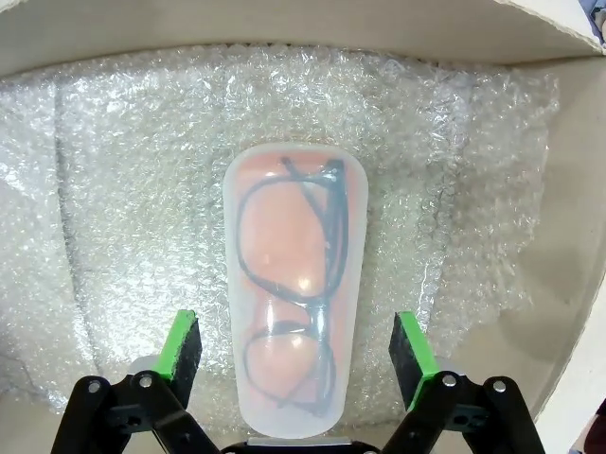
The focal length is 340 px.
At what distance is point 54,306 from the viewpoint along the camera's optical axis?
0.180 metres

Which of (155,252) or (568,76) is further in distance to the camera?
(155,252)

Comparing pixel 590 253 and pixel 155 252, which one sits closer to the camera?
pixel 590 253

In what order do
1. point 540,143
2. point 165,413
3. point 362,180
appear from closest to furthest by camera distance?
point 165,413
point 540,143
point 362,180

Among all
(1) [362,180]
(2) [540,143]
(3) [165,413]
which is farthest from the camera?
(1) [362,180]

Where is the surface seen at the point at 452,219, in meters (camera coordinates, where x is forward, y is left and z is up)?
(0.164, -0.076, 0.007)

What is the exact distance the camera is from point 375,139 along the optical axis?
15.6 cm

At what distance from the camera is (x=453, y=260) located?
16.7 centimetres

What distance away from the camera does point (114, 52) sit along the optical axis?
0.431 ft

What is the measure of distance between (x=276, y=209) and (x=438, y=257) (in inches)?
3.57

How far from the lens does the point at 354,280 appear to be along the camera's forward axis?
6.36 inches

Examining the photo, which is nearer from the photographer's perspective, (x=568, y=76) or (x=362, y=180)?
(x=568, y=76)

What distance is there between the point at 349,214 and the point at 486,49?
9.1cm

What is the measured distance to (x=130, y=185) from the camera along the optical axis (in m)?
0.160

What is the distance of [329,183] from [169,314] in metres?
0.119

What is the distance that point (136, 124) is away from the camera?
5.86 inches

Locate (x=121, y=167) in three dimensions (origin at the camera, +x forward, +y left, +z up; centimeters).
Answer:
(15.7, 9.3, 3.4)

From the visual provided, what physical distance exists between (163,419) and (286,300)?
9.4cm

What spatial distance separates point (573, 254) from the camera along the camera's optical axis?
9.4 cm

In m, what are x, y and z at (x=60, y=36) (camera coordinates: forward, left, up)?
(0.090, 0.092, 0.075)

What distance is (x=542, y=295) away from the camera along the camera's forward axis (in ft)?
0.355

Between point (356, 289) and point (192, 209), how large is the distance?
9.1 centimetres

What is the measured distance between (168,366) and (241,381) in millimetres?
95
